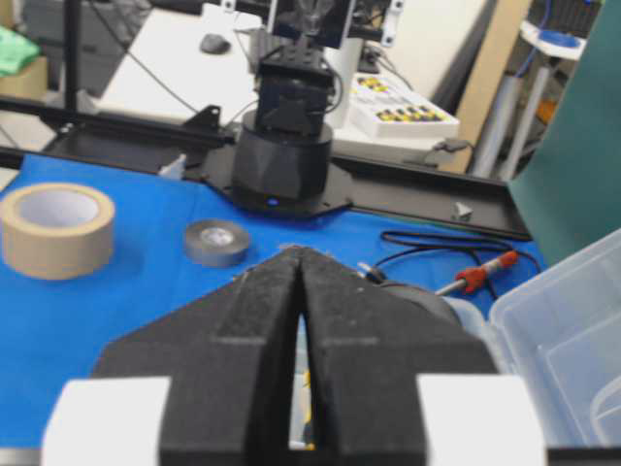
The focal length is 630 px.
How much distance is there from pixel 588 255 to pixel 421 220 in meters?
0.321

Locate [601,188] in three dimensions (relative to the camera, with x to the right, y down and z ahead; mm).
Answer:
(315, -57, 674)

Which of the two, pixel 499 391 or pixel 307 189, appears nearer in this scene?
pixel 499 391

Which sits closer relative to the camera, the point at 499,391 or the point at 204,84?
the point at 499,391

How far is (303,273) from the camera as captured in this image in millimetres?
130

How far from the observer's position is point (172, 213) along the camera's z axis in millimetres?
754

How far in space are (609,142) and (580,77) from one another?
0.378 ft

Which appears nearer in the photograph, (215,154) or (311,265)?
(311,265)

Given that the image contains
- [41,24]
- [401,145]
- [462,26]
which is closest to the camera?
[401,145]

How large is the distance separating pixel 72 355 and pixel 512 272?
516 mm

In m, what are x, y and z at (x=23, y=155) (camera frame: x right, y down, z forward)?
(-0.376, -0.115, 0.838)

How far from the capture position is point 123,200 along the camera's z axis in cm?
77.0

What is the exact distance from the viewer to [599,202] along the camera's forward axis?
675mm

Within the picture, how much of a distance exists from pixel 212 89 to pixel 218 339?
113.1 cm

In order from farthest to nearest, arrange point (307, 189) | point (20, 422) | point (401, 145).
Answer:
point (401, 145)
point (307, 189)
point (20, 422)

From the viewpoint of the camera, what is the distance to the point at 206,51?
1385 millimetres

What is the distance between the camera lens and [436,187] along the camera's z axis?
96.7cm

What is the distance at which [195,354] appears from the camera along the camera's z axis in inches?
3.40

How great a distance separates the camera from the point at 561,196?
75.7cm

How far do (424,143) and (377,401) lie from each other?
42.03 inches

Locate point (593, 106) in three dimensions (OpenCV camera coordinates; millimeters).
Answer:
(322, -152, 707)

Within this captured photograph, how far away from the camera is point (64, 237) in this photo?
0.579 metres
